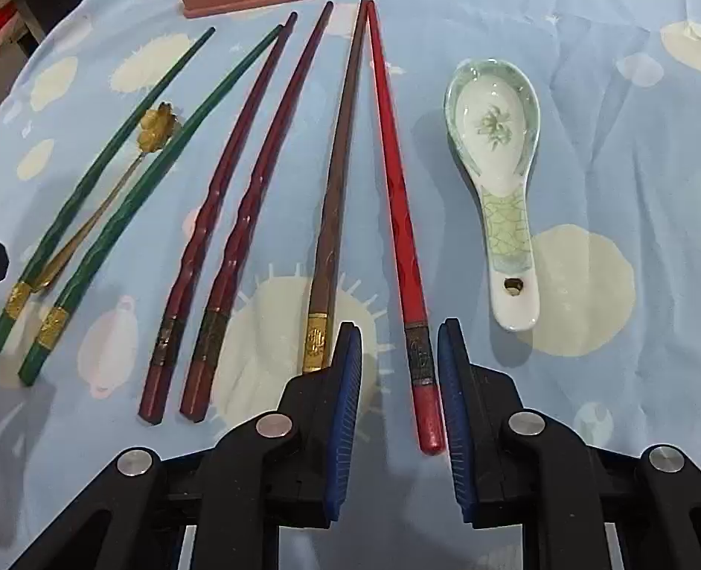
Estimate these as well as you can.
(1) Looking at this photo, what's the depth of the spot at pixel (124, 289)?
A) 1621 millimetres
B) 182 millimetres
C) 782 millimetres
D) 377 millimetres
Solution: B
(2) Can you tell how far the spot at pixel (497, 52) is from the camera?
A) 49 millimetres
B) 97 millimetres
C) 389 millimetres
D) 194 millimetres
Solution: D
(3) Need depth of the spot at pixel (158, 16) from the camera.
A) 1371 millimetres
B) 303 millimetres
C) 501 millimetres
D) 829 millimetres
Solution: B
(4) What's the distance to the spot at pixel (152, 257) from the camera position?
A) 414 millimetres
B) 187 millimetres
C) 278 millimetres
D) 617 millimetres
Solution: B
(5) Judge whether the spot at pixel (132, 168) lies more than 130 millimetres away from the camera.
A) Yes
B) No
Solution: A
